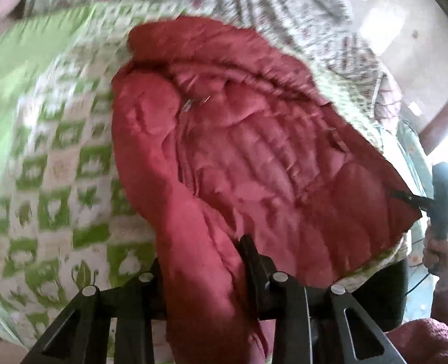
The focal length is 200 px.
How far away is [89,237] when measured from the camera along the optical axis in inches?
5.47

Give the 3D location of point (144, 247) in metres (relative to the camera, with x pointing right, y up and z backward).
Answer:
(-0.066, -0.055, -0.147)

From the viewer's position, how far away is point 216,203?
0.567 ft

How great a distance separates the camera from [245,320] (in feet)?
0.226

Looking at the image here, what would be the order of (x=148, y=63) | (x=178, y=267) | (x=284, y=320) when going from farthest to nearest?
(x=148, y=63) → (x=178, y=267) → (x=284, y=320)

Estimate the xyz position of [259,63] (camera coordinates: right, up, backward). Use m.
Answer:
(0.068, 0.215, -0.303)

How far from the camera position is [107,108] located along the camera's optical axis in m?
0.213

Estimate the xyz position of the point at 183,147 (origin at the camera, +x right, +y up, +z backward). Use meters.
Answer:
(-0.043, 0.037, -0.199)

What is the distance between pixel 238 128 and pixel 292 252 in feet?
0.553

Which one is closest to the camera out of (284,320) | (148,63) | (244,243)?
(284,320)

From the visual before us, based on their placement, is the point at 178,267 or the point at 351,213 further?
the point at 351,213

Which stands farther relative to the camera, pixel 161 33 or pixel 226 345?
pixel 161 33

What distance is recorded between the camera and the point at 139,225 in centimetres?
16.5

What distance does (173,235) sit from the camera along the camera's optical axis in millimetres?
90

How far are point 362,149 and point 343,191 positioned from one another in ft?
0.475

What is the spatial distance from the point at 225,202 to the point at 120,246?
100 millimetres

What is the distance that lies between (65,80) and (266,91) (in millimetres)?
357

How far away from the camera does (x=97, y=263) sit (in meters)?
0.120

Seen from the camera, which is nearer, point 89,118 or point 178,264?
point 178,264

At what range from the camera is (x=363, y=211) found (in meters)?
0.246

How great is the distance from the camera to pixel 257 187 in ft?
0.702

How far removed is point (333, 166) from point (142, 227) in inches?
11.75

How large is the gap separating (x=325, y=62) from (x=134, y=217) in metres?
0.971
